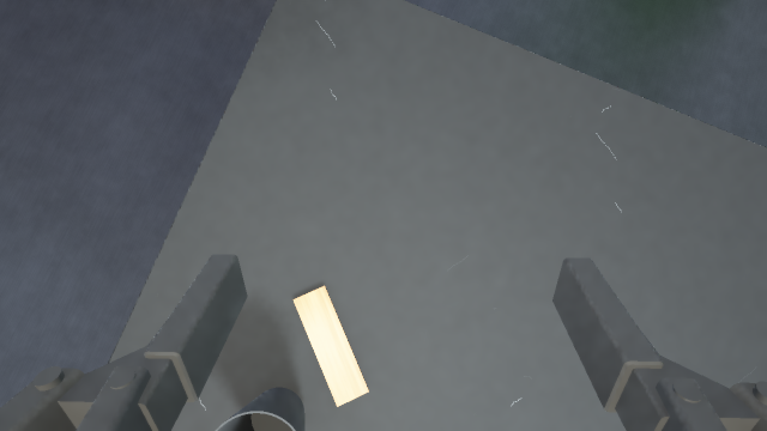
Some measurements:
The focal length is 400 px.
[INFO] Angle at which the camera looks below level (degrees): 82°
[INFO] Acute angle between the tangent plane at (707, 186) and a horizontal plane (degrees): 0°
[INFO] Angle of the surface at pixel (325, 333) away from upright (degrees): 90°
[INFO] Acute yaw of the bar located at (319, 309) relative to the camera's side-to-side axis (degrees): 66°
